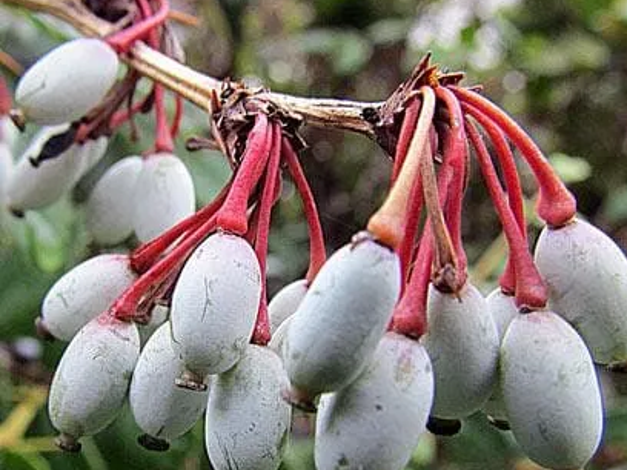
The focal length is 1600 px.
Q1. Can you estimate how long the thin stem located at (265, 231) is in m? Number only.
A1. 0.013

Q2. What's the spatial distance between the thin stem located at (265, 231) and the elongated oval berry located at (372, 423) in m? Number only.
A2. 0.016

